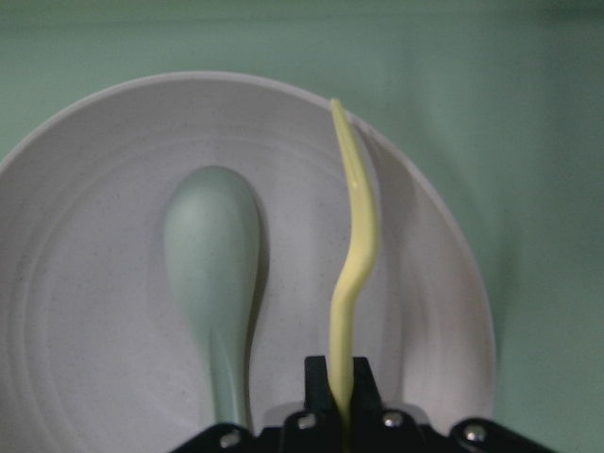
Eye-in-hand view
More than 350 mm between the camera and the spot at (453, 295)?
no
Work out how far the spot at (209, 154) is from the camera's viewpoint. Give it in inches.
6.6
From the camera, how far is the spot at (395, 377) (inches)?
6.6
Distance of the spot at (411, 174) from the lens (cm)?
13.9
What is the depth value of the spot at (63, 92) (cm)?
17.9
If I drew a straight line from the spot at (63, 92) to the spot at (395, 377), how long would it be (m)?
0.176
